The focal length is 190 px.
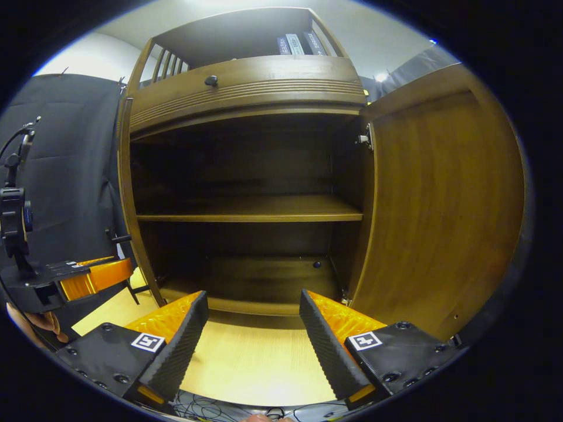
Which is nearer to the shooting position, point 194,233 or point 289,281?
point 289,281

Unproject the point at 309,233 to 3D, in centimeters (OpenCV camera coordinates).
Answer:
(10.9, 9.8, 71.7)

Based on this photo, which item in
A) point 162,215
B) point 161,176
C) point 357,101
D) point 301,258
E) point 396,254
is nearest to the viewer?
point 396,254

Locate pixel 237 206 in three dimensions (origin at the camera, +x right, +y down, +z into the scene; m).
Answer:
(-0.108, -0.013, 0.453)

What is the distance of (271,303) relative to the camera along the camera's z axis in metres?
0.46

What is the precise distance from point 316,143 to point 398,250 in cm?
52.2

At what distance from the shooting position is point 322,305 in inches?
4.60

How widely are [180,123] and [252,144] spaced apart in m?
0.36

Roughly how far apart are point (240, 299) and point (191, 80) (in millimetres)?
627

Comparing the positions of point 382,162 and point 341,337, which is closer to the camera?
point 341,337

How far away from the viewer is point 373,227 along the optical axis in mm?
305

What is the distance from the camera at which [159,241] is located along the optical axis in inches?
19.49

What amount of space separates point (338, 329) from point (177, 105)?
0.44 m

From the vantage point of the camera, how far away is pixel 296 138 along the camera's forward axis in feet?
2.05

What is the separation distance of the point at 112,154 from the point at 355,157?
1174 millimetres

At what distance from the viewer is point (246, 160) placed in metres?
0.66

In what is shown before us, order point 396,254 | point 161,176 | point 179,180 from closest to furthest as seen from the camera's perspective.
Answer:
point 396,254 → point 161,176 → point 179,180

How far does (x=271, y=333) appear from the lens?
428mm

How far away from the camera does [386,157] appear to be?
246 mm

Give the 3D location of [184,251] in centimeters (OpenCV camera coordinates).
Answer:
(-37.3, 17.9, 64.6)

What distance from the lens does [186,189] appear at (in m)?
0.68

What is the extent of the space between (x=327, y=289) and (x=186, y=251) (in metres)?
0.55

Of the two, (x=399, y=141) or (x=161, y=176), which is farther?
(x=161, y=176)
